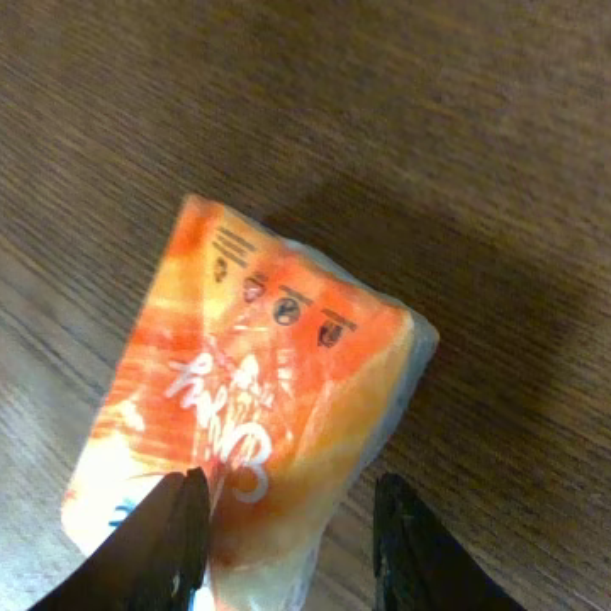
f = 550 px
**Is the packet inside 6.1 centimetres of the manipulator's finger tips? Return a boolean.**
True

